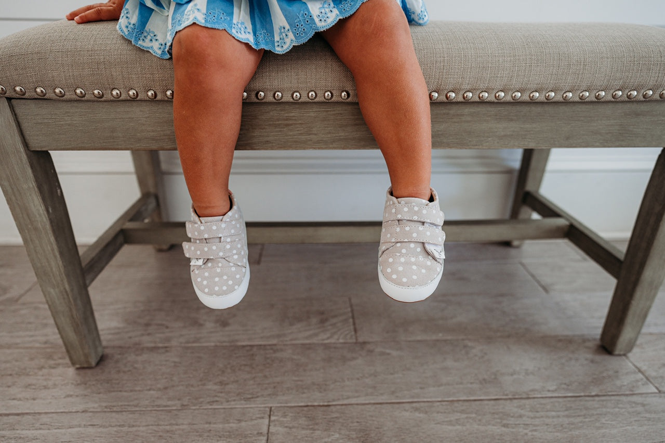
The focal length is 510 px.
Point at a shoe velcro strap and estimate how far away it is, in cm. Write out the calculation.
Position in the image: (413, 234)
Edges: (381, 233), (444, 235)
Size in pixels = √((444 − 381)² + (235 − 233)²) = 63 px
True size ≈ 6.7 cm
Distance from the camera = focal length × true size ÷ size in pixels = 510 × 6.7 ÷ 63 = 54.2 cm
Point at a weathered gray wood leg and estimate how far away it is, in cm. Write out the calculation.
Position in the image: (150, 181)
Edges: (144, 151), (166, 249)
Size in pixels = √((166 − 144)² + (249 − 151)²) = 100 px
True size ≈ 18.1 cm
Distance from the camera = focal length × true size ÷ size in pixels = 510 × 18.1 ÷ 100 = 92.3 cm
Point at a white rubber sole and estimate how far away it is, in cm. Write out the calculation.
Position in the image: (408, 290)
Edges: (382, 288), (436, 288)
Size in pixels = 436 − 382 = 54 px
True size ≈ 5.6 cm
Distance from the camera = focal length × true size ÷ size in pixels = 510 × 5.6 ÷ 54 = 52.9 cm
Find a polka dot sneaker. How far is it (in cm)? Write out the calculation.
Position in the image: (410, 248)
Edges: (408, 301), (414, 199)
Size in pixels = √((414 − 408)² + (301 − 199)²) = 102 px
True size ≈ 10.7 cm
Distance from the camera = focal length × true size ÷ size in pixels = 510 × 10.7 ÷ 102 = 53.5 cm
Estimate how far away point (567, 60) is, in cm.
52.8
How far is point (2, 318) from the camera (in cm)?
75.2
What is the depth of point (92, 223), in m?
1.00
